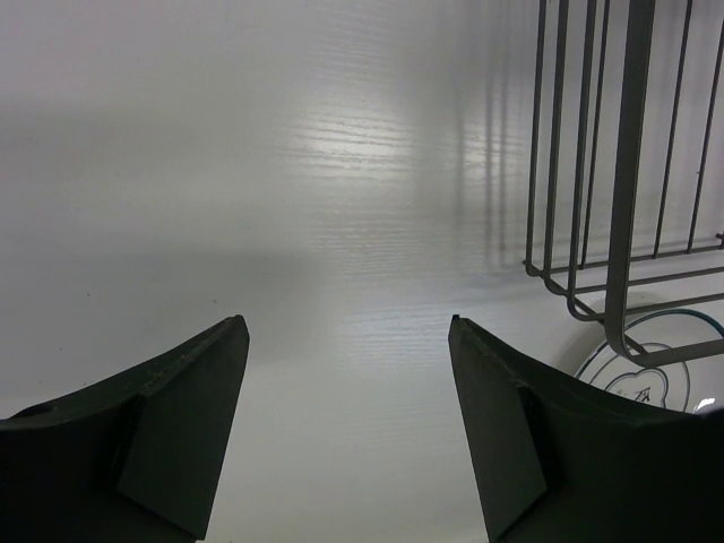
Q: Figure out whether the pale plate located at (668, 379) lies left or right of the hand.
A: right
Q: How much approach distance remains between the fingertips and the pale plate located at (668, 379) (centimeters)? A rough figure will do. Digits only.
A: 8
